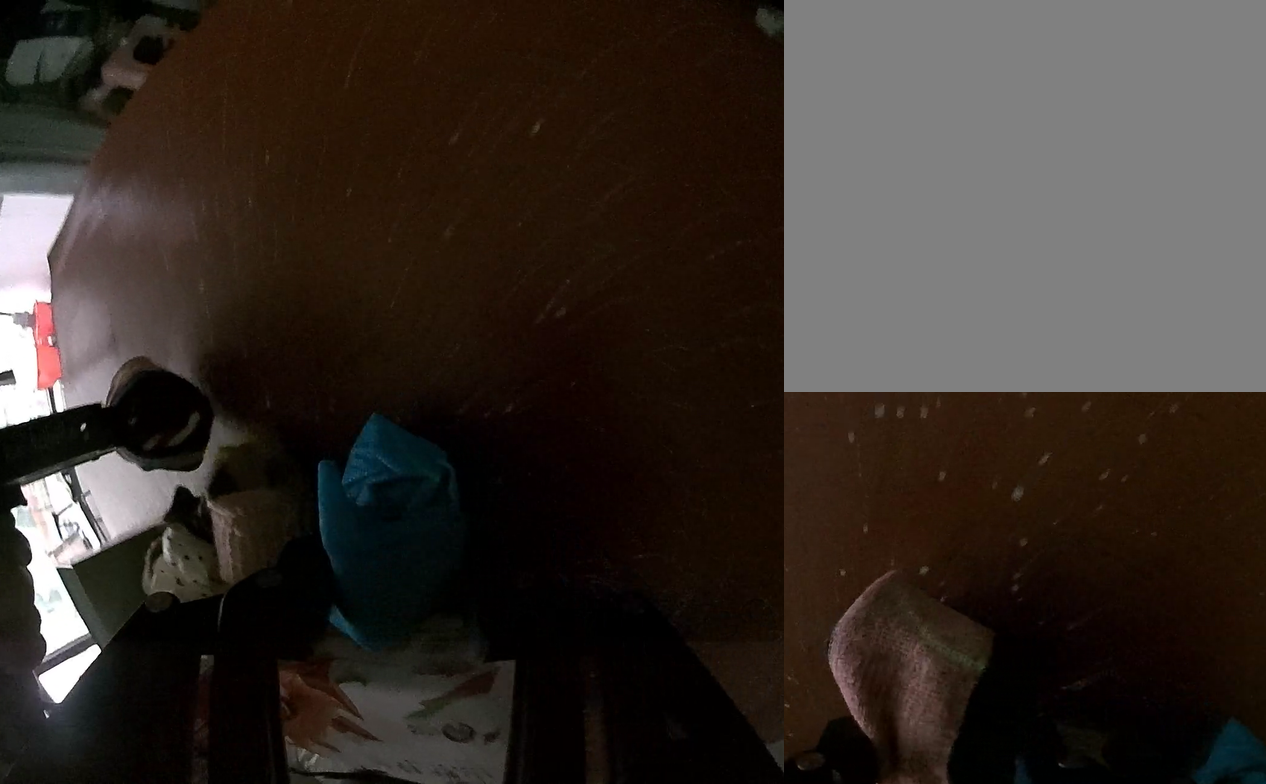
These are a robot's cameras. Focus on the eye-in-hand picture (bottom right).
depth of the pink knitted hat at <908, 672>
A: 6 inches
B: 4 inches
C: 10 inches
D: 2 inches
B
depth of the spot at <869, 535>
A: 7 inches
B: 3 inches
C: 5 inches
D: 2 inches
C
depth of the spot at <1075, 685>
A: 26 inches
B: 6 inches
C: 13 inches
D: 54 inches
B
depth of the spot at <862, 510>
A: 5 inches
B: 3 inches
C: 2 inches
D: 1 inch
A
